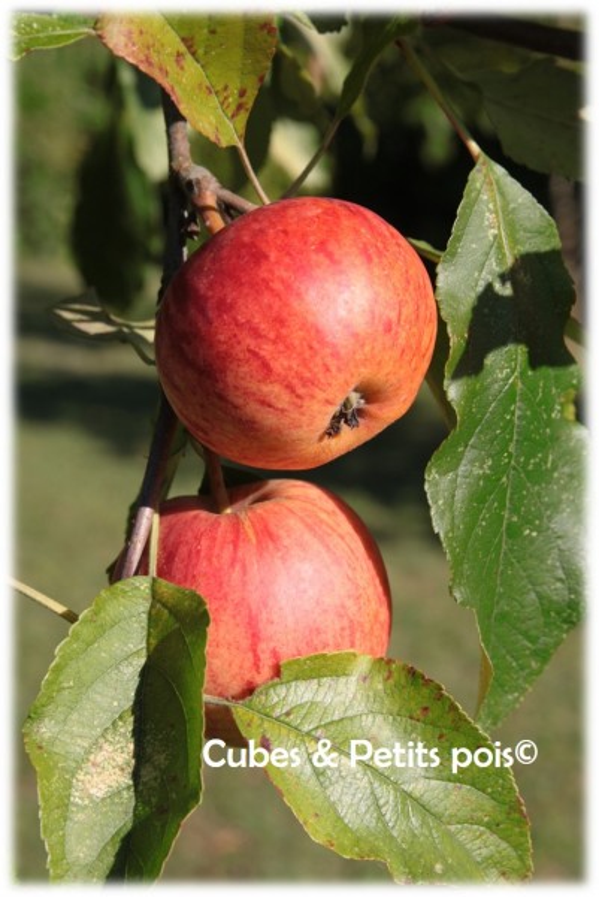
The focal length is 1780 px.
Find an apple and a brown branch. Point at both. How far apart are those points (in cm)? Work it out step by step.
Apple: at (296, 332), depth ≈ 43.6 cm
Brown branch: at (178, 226), depth ≈ 46.8 cm
Gap across the image ≈ 4.3 cm
Depth gap = 46.8 - 43.6 = 3.2 cm
Distance = √(gap across the image² + depth gap²) = √(4.3² + 3.2²) = 5.4 cm
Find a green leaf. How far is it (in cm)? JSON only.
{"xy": [511, 434], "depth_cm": 45.7}
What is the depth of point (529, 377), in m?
0.46
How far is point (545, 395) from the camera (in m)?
0.46
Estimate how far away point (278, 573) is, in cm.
47.0
